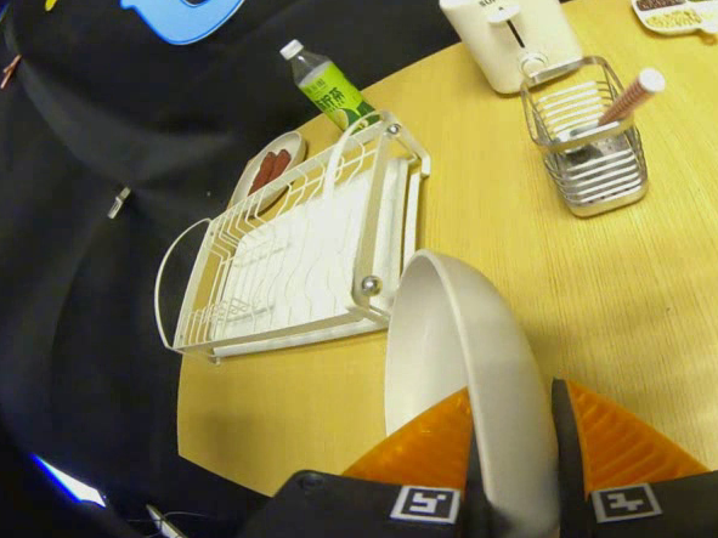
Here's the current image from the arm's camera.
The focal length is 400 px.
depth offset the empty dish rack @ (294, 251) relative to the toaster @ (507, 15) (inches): 10
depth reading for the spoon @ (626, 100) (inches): 7
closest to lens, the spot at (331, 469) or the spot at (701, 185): spot at (701, 185)
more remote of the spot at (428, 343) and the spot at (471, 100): spot at (471, 100)
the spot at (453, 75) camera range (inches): 21
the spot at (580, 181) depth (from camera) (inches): 10
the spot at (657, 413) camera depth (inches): 7
